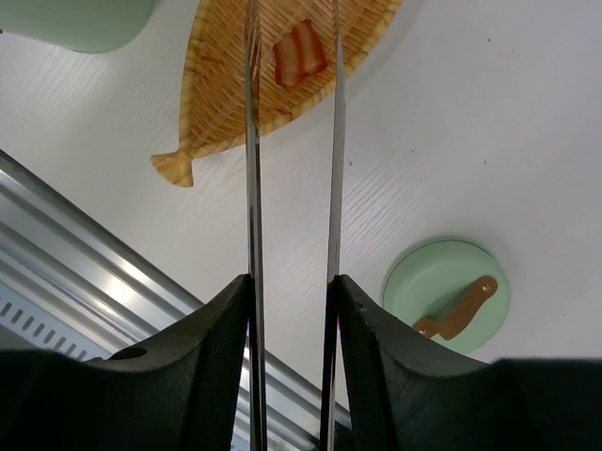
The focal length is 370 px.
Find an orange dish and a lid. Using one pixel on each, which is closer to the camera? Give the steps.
Orange dish: pixel (227, 94), depth ≈ 26.1 cm
Lid: pixel (446, 294), depth ≈ 30.4 cm
Depths: 26.1 < 30.4
Closer to the camera: orange dish
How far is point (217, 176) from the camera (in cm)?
29.7
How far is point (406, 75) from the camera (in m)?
0.274
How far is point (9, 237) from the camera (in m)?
0.311
